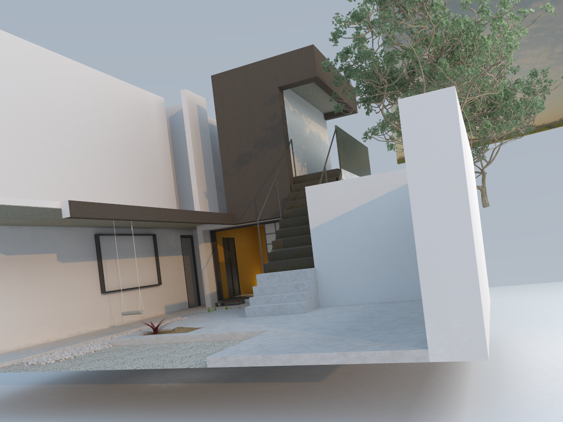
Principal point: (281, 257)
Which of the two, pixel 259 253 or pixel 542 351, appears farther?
pixel 259 253

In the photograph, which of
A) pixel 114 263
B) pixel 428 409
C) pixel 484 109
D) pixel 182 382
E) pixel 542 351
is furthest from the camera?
pixel 484 109

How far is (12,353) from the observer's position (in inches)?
319

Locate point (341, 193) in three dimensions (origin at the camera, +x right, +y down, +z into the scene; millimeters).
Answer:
(1072, -1145, 8719)

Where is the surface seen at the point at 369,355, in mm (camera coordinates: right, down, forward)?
(818, 924, 4530)

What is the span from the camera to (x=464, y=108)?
14756mm

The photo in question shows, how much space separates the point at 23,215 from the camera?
764 centimetres

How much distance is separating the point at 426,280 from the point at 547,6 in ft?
24.7

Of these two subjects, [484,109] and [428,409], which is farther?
[484,109]

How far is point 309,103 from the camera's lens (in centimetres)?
1344

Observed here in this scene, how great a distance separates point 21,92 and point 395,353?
8.53 meters

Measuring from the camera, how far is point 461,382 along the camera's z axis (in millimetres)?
5785

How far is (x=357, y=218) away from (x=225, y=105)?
17.5 feet

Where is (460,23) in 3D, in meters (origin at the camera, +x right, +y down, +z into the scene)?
(3.11, -4.06, 8.45)

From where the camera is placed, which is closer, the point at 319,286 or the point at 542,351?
the point at 542,351

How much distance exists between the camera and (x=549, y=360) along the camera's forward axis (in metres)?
6.29

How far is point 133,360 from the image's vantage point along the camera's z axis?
6.24m

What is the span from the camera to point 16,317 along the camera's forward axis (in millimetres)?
8505

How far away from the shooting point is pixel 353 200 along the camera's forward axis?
8637 mm

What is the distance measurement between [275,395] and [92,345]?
11.6ft

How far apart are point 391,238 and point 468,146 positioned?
2.68m

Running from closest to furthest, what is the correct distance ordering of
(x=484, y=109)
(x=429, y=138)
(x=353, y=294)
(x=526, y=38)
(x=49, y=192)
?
1. (x=429, y=138)
2. (x=353, y=294)
3. (x=49, y=192)
4. (x=484, y=109)
5. (x=526, y=38)

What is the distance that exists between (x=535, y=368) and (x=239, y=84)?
9.08 m
